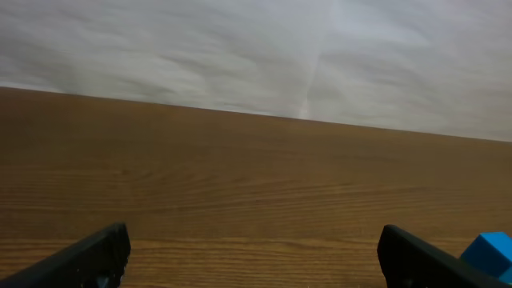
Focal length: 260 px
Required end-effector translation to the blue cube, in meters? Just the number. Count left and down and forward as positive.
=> -0.193, +0.101, +0.084
